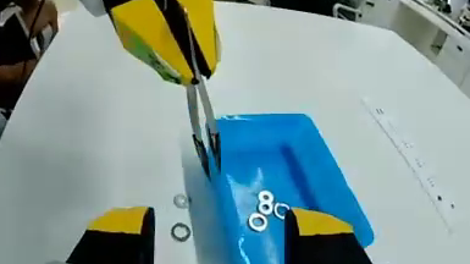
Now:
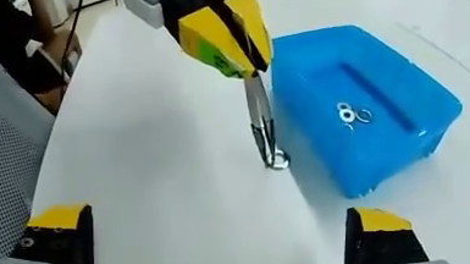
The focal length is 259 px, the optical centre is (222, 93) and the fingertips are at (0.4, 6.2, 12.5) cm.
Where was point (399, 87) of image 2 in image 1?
[325, 194]
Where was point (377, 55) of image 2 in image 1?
[315, 152]
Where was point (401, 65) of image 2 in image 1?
[332, 172]
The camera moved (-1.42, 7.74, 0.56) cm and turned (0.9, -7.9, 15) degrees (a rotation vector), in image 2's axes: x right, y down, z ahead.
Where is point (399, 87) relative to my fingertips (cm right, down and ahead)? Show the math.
Same point in image 1: (325, 194)
Lens distortion: too large to triangulate
Depth ~ 21.4 cm
Right of the camera ~ 17.6 cm
Down from the camera ~ -0.6 cm
From the fingertips = (right, down, depth) - fingertips = (17.6, -0.6, 21.4) - (0.4, 6.2, 12.5) = (17.2, -6.8, 8.9) cm
Between the fingers? no
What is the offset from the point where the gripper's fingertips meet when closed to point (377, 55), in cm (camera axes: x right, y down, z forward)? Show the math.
Same point in image 1: (315, 152)
Lens distortion: too large to triangulate
Depth ~ 24.0 cm
Right of the camera ~ 16.7 cm
Down from the camera ~ -4.1 cm
From the fingertips = (right, down, depth) - fingertips = (16.7, -4.1, 24.0) - (0.4, 6.2, 12.5) = (16.3, -10.3, 11.5) cm
Between the fingers? no
